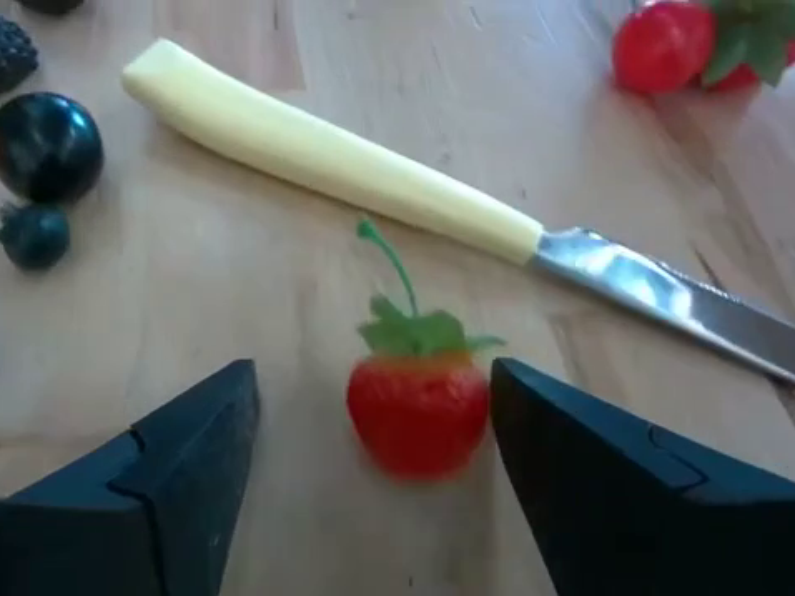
Q: How far from the tips of my gripper is the red strawberry at (419, 385)?
A: 16 mm
